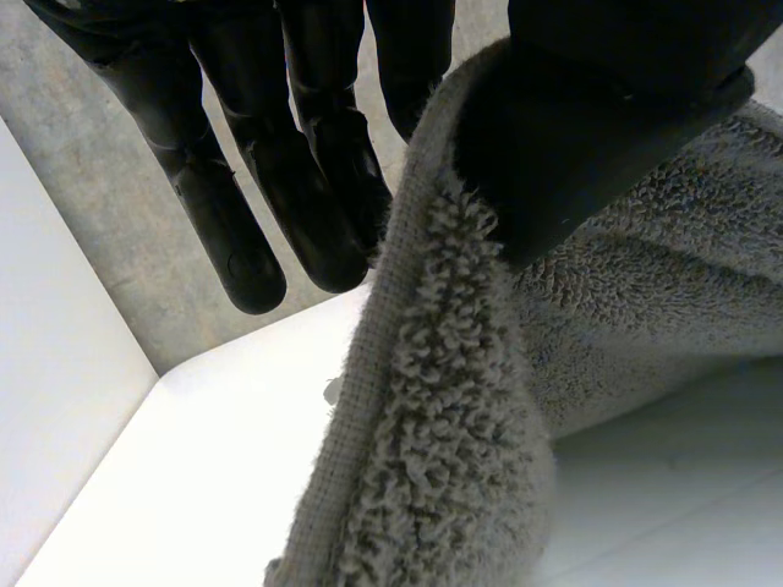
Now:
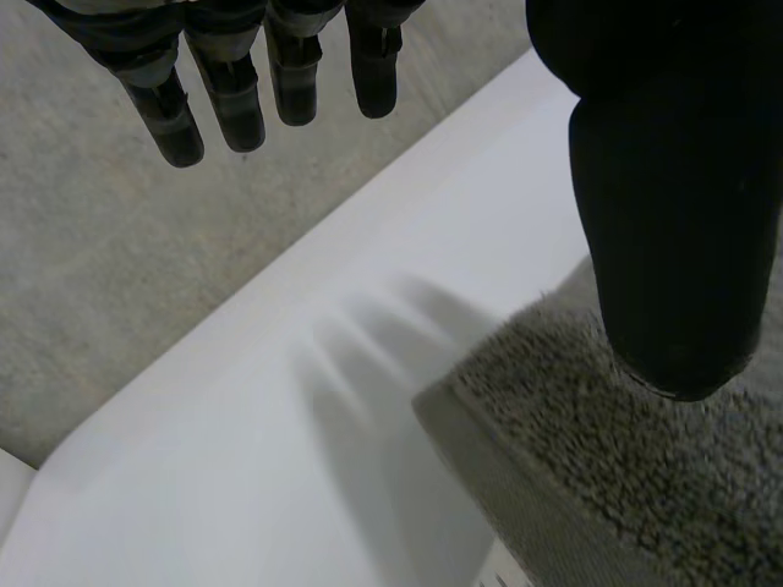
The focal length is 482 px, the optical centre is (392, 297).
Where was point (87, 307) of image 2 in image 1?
[207, 302]
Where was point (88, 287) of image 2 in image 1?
[213, 289]
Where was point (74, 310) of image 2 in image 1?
[198, 301]
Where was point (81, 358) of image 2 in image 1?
[190, 338]
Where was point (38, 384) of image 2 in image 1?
[155, 348]
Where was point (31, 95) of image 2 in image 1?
[225, 149]
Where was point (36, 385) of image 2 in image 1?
[153, 348]
